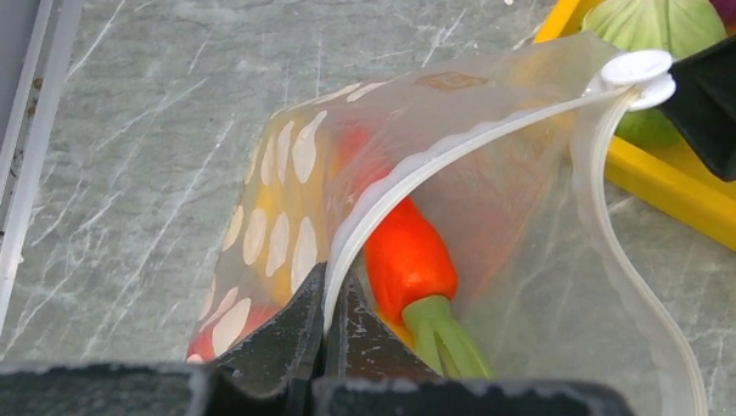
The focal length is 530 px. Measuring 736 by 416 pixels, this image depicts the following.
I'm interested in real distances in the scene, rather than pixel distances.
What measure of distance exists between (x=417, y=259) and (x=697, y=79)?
15.8 centimetres

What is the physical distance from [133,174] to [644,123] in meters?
0.333

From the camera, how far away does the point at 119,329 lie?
13.41 inches

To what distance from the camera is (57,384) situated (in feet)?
0.108

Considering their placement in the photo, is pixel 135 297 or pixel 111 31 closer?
pixel 135 297

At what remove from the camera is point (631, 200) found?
361 mm

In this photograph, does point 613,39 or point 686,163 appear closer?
point 613,39

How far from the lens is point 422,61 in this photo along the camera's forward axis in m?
0.386

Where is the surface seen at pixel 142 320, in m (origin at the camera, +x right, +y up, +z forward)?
(-0.149, -0.074, 0.342)

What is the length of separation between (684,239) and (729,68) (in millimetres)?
161

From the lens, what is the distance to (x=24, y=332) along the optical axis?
340mm

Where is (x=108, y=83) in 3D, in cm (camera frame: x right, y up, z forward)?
(-19.1, 9.2, 38.3)

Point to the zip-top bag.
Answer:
(526, 200)

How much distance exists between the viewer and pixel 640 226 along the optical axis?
0.357m

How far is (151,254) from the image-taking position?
0.352 m

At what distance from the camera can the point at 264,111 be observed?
377 mm

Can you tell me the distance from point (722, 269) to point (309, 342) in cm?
35.8

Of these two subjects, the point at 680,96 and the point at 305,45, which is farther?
the point at 305,45
